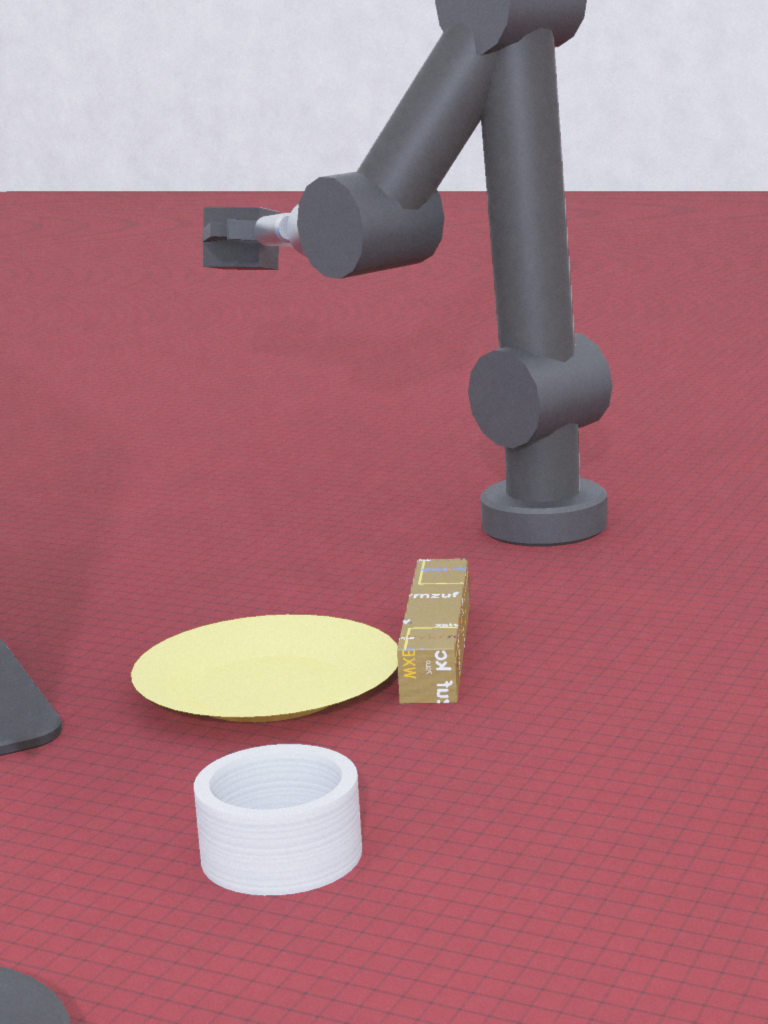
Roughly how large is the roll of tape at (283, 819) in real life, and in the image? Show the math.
Real span ≈ 9.1 cm
Edges: (198, 826), (359, 813)
Apparent span = √((359 - 198)² + (826 - 813)²) = 162 px
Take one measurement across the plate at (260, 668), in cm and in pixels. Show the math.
Real span ≈ 18.9 cm
Edges: (133, 668), (395, 668)
Apparent span = 395 - 133 = 262 px
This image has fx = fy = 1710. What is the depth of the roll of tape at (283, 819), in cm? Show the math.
Distance = focal length × real span / apparent span = 1710 × 9.1 / 162 = 96.1 cm
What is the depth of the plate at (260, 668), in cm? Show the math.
Distance = focal length × real span / apparent span = 1710 × 18.9 / 262 = 123.4 cm
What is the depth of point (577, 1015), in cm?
82.0
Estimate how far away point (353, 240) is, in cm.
143.5
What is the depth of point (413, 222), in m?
1.459
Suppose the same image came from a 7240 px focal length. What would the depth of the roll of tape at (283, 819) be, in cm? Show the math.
Distance = focal length × real span / apparent span = 7240 × 9.1 / 162 = 406.7 cm
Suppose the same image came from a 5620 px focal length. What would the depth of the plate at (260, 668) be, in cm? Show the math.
Distance = focal length × real span / apparent span = 5620 × 18.9 / 262 = 405.4 cm
